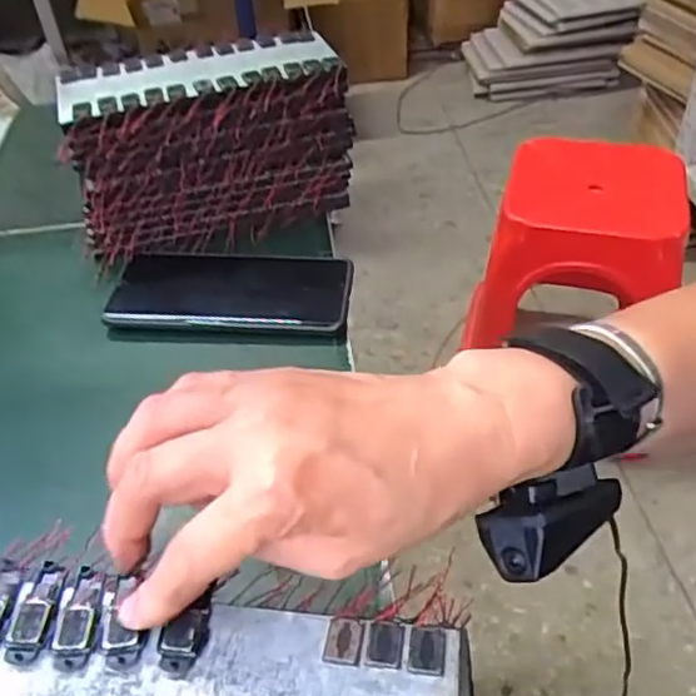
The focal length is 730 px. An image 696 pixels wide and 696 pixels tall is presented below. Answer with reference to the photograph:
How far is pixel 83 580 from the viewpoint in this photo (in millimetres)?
285

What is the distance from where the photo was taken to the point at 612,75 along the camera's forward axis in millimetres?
2092

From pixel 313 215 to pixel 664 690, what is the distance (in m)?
0.846

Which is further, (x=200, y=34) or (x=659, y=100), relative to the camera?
(x=200, y=34)

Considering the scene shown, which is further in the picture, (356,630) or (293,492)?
(356,630)

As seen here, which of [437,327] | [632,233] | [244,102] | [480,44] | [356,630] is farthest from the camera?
[480,44]

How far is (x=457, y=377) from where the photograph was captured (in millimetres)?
277

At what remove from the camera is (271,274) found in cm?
50.9

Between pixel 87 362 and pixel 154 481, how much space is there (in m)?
0.250

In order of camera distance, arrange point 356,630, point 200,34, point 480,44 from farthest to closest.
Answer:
point 480,44 → point 200,34 → point 356,630

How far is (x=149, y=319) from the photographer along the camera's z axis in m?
0.475

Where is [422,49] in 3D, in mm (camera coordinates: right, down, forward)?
(226, -908, 2212)

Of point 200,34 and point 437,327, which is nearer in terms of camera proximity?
point 437,327

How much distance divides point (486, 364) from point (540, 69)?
6.598 feet

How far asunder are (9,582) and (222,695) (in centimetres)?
9.9

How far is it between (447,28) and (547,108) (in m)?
0.396

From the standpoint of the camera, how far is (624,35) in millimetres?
2023

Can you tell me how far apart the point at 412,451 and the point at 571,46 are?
2.062 metres

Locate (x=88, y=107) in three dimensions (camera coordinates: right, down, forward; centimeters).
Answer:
(-17.4, -16.2, 48.8)

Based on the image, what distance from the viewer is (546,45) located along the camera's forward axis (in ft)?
6.597

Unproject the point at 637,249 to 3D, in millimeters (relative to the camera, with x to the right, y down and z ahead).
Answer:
(413, -140, 1037)

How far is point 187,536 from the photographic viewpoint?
24.5 cm

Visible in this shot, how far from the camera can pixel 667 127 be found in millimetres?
1535
